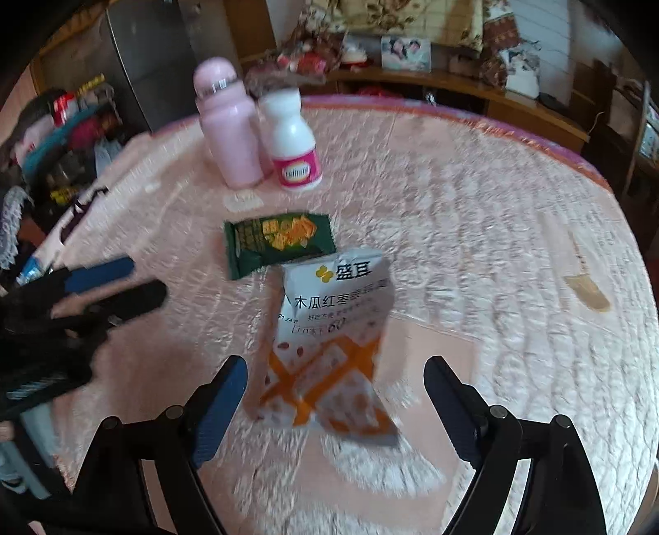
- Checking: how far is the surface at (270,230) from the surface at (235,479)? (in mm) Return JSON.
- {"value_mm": 177}
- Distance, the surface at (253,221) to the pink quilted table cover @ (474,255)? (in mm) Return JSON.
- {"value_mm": 181}
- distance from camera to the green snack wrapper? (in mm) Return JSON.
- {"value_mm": 182}
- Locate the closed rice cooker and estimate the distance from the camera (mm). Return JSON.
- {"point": null, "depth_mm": null}
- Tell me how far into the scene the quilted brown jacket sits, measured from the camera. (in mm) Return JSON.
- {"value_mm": null}
